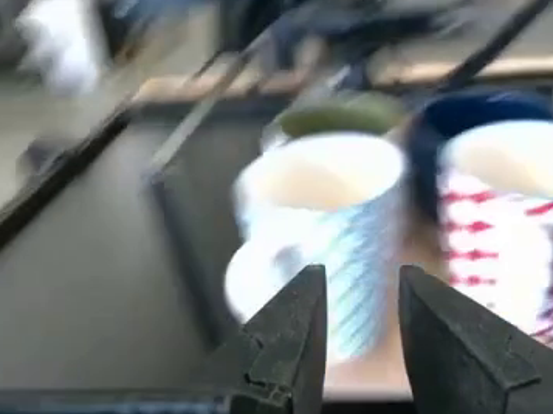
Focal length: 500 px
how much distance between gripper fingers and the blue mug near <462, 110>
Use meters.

0.312 m

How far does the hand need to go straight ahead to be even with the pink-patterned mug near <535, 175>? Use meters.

0.161 m

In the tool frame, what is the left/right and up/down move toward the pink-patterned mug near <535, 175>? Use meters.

0.106 m right; 0.025 m down

